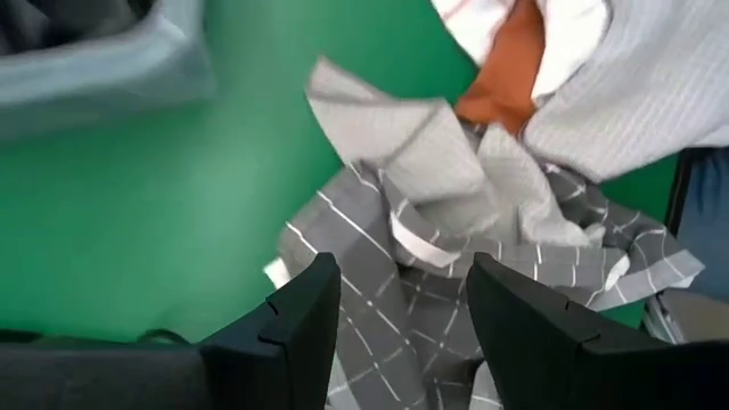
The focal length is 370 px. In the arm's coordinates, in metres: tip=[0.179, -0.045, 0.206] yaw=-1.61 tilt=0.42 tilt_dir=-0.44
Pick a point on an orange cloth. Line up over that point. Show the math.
Orange cloth: at (494, 101)
Spot straight below the gripper: (348, 244)
Gap right in the image ≈ 0.122 m
Gap up in the image ≈ 0.112 m
Image right, in the arm's axes = (cos(yaw), sin(yaw)) = (cos(-1.61), sin(-1.61)) = (-0.039, -0.999)
Image up, in the arm's axes = (-sin(yaw), cos(yaw)) = (0.999, -0.039)
Move = gap right * image right + gap up * image up = 0.122 * (-0.039, -0.999) + 0.112 * (0.999, -0.039) = (0.107, -0.126) m
New position = tip + move = (0.179, -0.045) + (0.107, -0.126) = (0.286, -0.171) m
Distance to move = sqrt(0.107^2 + (-0.126)^2) = 0.165 m
Lined up before the move (within 0.02 m)? 0.165 >= 0.02, so no
